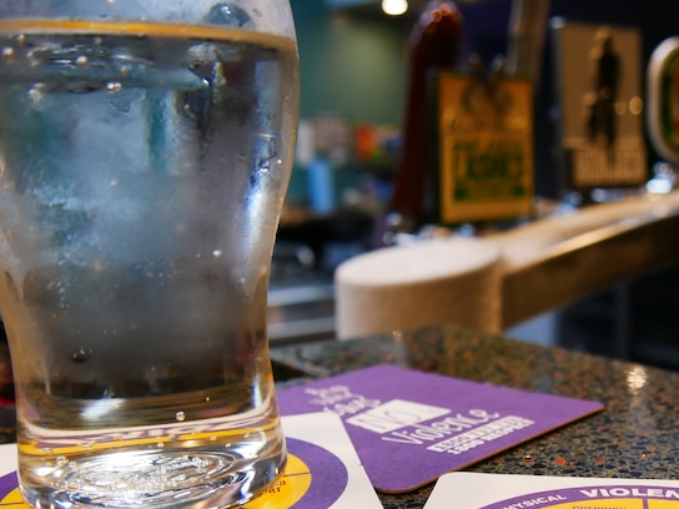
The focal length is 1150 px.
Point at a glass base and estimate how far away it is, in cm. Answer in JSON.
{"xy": [152, 487], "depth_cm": 28.8}
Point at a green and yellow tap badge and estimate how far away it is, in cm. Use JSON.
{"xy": [484, 147], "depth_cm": 76.7}
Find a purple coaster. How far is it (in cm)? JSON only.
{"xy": [429, 421], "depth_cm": 36.0}
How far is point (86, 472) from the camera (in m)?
0.291
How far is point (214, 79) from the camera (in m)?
0.283
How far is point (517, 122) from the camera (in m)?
0.789
